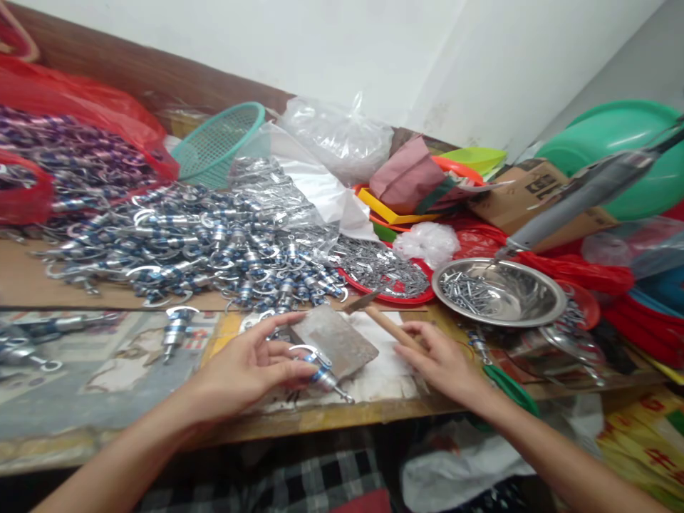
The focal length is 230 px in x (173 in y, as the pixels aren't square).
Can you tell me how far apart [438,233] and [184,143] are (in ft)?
2.355

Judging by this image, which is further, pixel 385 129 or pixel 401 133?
pixel 401 133

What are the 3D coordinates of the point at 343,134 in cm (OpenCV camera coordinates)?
(0.6, -35.3, 49.6)

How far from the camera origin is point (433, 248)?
0.516 metres

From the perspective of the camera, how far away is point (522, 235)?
0.287 m

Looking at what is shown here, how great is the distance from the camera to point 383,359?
0.304 metres

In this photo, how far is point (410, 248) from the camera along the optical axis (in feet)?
1.690

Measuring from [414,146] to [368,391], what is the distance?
0.555 meters

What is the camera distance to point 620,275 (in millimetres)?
417

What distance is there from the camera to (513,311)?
1.379 ft

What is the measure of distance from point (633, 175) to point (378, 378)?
1.327 ft

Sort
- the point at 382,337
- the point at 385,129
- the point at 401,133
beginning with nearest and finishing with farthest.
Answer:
the point at 382,337 → the point at 385,129 → the point at 401,133

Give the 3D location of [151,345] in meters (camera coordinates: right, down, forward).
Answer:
(-0.206, 0.129, 0.258)

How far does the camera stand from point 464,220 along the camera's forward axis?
0.580 meters

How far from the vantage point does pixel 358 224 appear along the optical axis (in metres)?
0.478

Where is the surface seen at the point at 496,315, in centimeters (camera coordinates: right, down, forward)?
(30.0, 15.2, 41.8)

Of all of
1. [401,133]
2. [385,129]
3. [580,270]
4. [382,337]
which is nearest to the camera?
[382,337]

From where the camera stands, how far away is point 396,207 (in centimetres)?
52.4

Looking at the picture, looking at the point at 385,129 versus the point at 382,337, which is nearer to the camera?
the point at 382,337

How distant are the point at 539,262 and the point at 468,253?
0.493 ft

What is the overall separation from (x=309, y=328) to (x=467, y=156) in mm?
742

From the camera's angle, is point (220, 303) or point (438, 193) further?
point (438, 193)

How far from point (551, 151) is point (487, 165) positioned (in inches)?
6.43
